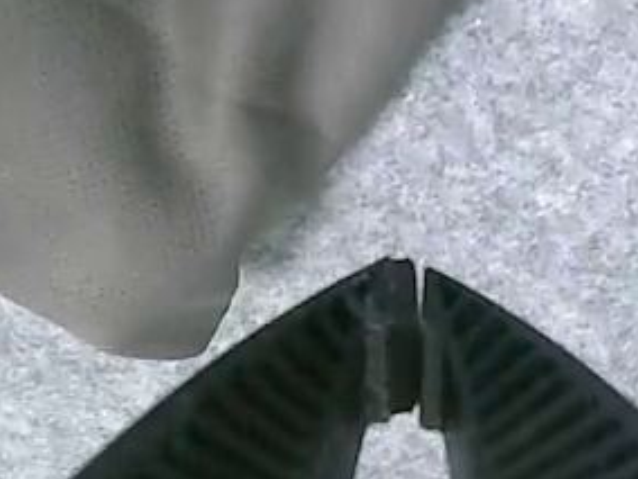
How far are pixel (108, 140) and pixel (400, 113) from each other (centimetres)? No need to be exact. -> Approximately 5 centimetres.
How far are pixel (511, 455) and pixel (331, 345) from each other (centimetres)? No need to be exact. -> Approximately 3 centimetres.
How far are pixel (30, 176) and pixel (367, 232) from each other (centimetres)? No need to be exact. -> Approximately 6 centimetres.
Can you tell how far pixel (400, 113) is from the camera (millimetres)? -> It's 182 millimetres away.
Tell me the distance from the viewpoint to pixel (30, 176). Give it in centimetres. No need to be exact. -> Pixel (30, 176) sits about 20 centimetres away.
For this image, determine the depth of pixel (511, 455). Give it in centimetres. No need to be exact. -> 10 centimetres from the camera.
